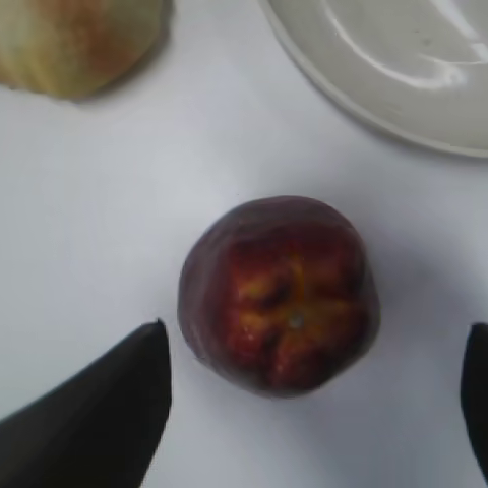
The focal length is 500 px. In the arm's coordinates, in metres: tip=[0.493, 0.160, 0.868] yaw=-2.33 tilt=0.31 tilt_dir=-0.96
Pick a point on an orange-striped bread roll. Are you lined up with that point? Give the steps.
Orange-striped bread roll: pixel (70, 45)
Where the gripper would land: (309, 343)
Gap right in the image ≈ -0.076 m
Gap up in the image ≈ 0.087 m
Image right, in the arm's axes = (cos(yaw), sin(yaw)) = (cos(-2.33), sin(-2.33)) = (-0.688, -0.725)
Image up, in the arm's axes = (-sin(yaw), cos(yaw)) = (0.725, -0.688)
Move = gap right * image right + gap up * image up = -0.076 * (-0.688, -0.725) + 0.087 * (0.725, -0.688) = (0.115, -0.005) m
New position = tip + move = (0.493, 0.160) + (0.115, -0.005) = (0.608, 0.155) m
Length of the move = sqrt(0.115^2 + (-0.005)^2) = 0.115 m
Lined up (within 0.02 m)? 0.115 >= 0.02, so no
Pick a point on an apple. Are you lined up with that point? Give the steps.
Apple: pixel (278, 294)
Where the gripper would land: (309, 343)
Gap right in the image ≈ -0.009 m
Gap up in the image ≈ 0.012 m
Image right, in the arm's axes = (cos(yaw), sin(yaw)) = (cos(-2.33), sin(-2.33)) = (-0.688, -0.725)
Image up, in the arm's axes = (-sin(yaw), cos(yaw)) = (0.725, -0.688)
Move = gap right * image right + gap up * image up = -0.009 * (-0.688, -0.725) + 0.012 * (0.725, -0.688) = (0.015, -0.002) m
New position = tip + move = (0.493, 0.160) + (0.015, -0.002) = (0.508, 0.158) m
Length of the move = sqrt(0.015^2 + (-0.002)^2) = 0.015 m
Lined up (within 0.02 m)? 0.015 < 0.02, so yes
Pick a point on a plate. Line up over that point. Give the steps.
Plate: pixel (468, 131)
Where the gripper would land: (309, 343)
Gap right in the image ≈ 0.067 m
Gap up in the image ≈ 0.065 m
Image right, in the arm's axes = (cos(yaw), sin(yaw)) = (cos(-2.33), sin(-2.33)) = (-0.688, -0.725)
Image up, in the arm's axes = (-sin(yaw), cos(yaw)) = (0.725, -0.688)
Move = gap right * image right + gap up * image up = 0.067 * (-0.688, -0.725) + 0.065 * (0.725, -0.688) = (0.001, -0.093) m
New position = tip + move = (0.493, 0.160) + (0.001, -0.093) = (0.494, 0.067) m
Length of the move = sqrt(0.001^2 + (-0.093)^2) = 0.093 m
Already lined up (within 0.02 m)? 0.093 >= 0.02, so no
